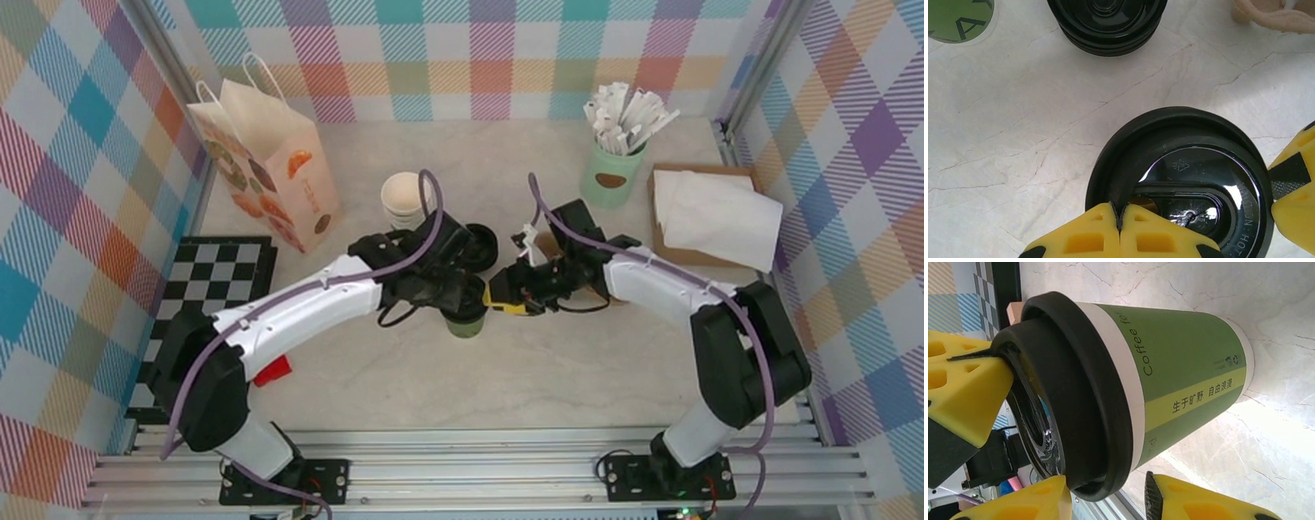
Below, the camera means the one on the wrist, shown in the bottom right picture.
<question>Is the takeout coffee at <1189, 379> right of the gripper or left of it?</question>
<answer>Right.</answer>
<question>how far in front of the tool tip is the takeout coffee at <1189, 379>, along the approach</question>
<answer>2.9 centimeters.</answer>
